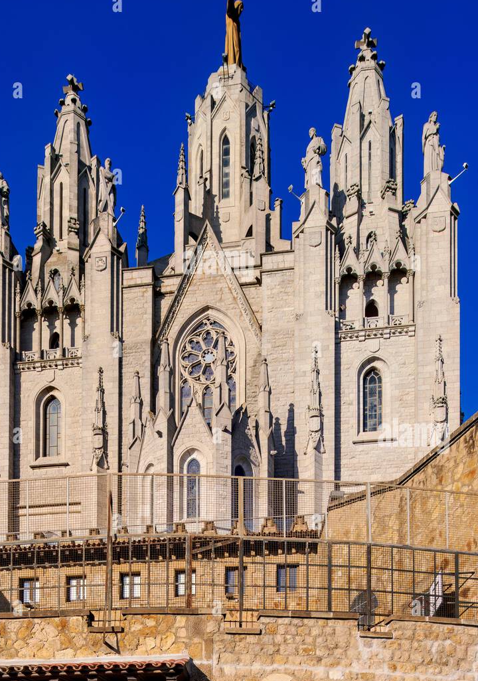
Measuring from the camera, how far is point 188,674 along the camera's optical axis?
32100 mm

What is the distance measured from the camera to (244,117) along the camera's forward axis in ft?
250

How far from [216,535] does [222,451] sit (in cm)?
2845

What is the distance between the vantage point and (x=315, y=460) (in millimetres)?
64256

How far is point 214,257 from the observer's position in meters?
70.7

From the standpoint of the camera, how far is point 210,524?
41.7 metres

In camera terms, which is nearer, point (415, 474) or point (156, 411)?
point (415, 474)

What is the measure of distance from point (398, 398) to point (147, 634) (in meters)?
32.8

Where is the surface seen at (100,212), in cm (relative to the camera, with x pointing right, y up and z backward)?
(-603, 560, -7243)

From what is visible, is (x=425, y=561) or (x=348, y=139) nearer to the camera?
(x=425, y=561)

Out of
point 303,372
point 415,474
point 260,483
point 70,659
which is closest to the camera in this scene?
point 70,659

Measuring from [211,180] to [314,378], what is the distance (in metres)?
14.0

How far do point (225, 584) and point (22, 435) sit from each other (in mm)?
35805

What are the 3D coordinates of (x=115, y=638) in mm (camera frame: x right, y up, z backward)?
(-2500, -6008, -33774)

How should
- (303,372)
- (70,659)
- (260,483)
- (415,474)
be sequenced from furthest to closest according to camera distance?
(303,372) → (260,483) → (415,474) → (70,659)

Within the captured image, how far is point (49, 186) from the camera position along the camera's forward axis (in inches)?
2974

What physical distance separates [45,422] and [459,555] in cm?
3646

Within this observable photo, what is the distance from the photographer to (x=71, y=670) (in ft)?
105

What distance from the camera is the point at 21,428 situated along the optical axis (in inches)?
2762

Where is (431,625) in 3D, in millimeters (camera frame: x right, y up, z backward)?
(3809, -5650, -33250)

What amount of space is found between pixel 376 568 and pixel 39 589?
8.91 metres

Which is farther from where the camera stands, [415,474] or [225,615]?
[415,474]

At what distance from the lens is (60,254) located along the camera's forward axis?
73580mm
